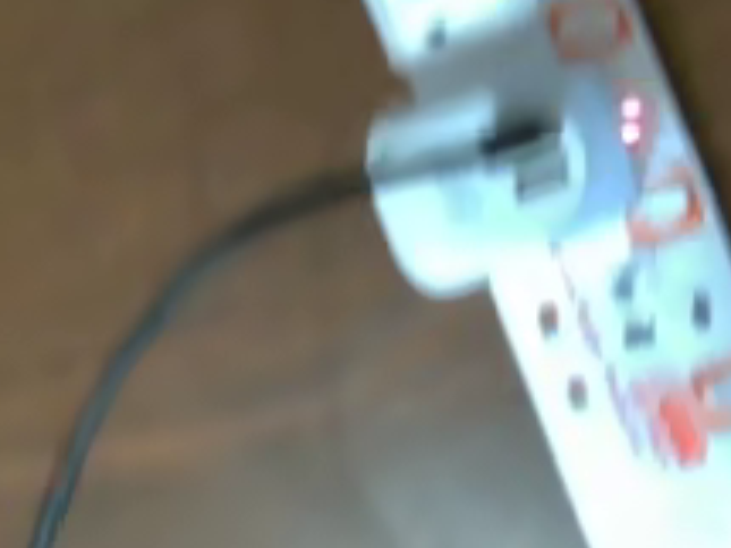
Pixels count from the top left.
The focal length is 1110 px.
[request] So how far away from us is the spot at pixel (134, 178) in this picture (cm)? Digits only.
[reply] 38.0
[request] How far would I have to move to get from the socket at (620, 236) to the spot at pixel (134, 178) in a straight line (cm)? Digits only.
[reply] 16.7
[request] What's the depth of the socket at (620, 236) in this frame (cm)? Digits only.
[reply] 31.3
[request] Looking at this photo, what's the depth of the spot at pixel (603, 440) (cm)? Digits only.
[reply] 32.4
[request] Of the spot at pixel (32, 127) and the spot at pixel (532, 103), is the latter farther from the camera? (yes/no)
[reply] No
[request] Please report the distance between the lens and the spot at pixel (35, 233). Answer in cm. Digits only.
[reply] 39.4
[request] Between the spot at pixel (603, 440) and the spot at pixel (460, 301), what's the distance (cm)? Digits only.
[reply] 6.2
